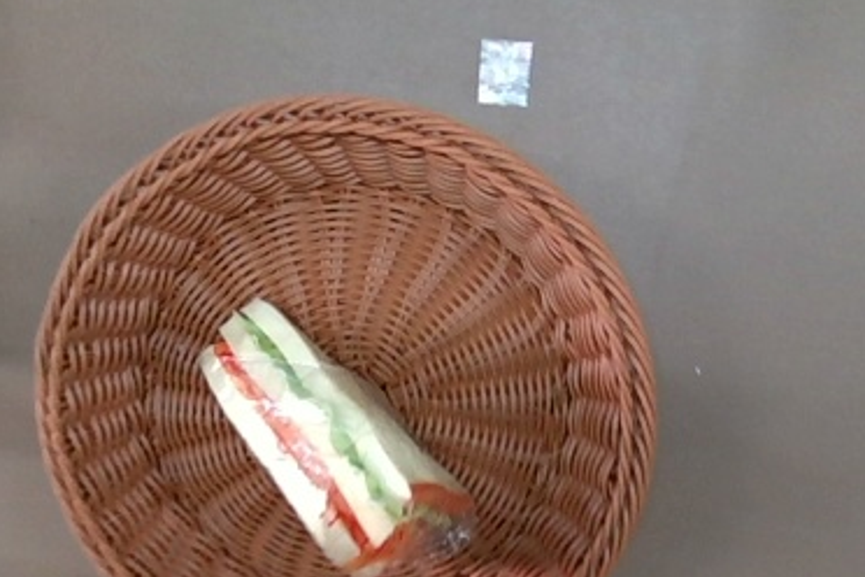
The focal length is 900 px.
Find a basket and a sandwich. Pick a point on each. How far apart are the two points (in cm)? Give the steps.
Basket: pixel (156, 201), depth: about 40.4 cm
Sandwich: pixel (333, 445), depth: about 38.8 cm
Difference in the image plane: about 13.6 cm
Depth difference = 40.4 - 38.8 = 1.6 cm
Straight-line distance = sqrt(difference in the image plane^2 + depth difference^2) = sqrt(13.6^2 + 1.6^2) = 13.7 cm
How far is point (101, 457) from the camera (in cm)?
45.6
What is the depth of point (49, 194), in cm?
46.1
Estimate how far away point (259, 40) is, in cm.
43.6
